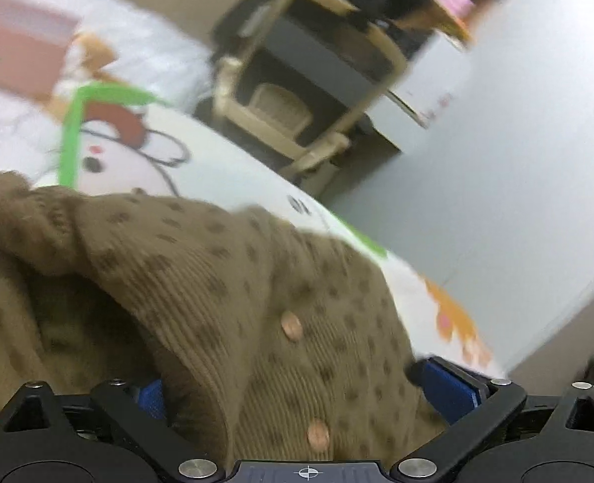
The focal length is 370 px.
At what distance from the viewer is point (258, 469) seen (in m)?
0.058

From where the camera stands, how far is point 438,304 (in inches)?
21.66

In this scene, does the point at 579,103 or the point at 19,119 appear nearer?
the point at 19,119

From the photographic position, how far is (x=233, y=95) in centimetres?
107.6

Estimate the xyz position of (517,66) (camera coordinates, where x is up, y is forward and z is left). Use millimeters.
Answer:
(746, 1221, -901)

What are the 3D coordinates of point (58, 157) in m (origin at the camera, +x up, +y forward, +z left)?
(0.076, 0.268, 0.205)

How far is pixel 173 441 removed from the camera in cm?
6.6

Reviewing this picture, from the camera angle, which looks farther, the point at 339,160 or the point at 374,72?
the point at 339,160

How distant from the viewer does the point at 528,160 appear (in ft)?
3.361

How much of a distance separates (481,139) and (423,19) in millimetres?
913

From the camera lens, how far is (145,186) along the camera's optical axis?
299mm

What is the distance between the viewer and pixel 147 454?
6.1 cm

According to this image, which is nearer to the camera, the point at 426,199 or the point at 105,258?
the point at 105,258

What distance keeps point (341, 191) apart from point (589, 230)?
4.369 ft

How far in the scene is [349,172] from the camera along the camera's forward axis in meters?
1.960

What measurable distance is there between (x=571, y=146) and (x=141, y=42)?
4.010 ft

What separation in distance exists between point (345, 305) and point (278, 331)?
8.0 centimetres

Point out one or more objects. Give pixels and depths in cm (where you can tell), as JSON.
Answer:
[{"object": "printed white mat", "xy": [226, 175], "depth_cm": 37.6}, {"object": "olive-brown ribbed cardigan", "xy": [217, 290]}]
